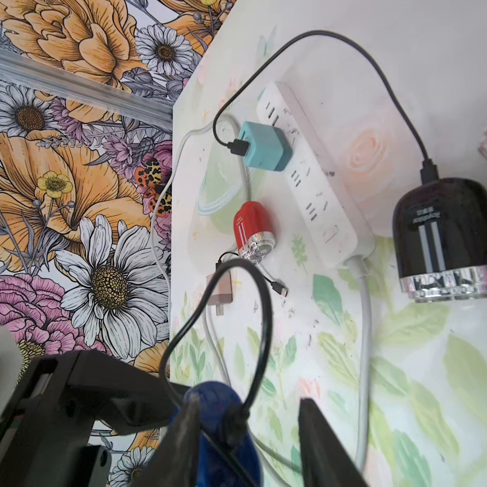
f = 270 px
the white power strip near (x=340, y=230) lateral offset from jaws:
7.6 cm right.
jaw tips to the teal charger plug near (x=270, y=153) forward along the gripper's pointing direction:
21.9 cm.
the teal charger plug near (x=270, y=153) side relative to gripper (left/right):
Right.
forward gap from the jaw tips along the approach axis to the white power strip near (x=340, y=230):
15.1 cm.
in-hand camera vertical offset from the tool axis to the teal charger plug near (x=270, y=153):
5.1 cm up.
